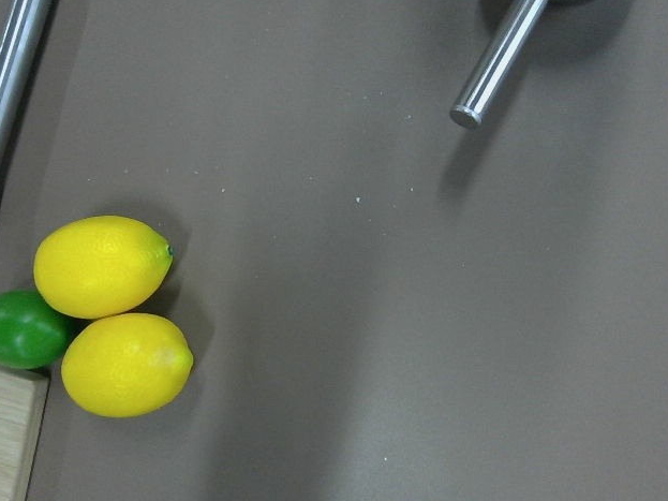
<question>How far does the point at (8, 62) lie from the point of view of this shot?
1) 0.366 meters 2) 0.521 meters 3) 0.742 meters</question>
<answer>1) 0.366 meters</answer>
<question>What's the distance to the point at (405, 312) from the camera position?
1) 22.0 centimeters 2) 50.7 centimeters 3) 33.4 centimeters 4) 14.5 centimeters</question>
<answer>3) 33.4 centimeters</answer>
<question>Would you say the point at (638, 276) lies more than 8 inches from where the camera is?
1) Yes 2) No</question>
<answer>1) Yes</answer>
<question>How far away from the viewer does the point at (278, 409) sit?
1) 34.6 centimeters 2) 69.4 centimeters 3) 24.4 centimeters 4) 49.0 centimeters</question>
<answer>1) 34.6 centimeters</answer>
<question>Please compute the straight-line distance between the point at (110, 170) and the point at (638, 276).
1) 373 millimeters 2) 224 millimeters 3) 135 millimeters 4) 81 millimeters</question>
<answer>1) 373 millimeters</answer>
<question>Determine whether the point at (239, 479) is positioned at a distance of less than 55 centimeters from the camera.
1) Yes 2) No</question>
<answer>1) Yes</answer>
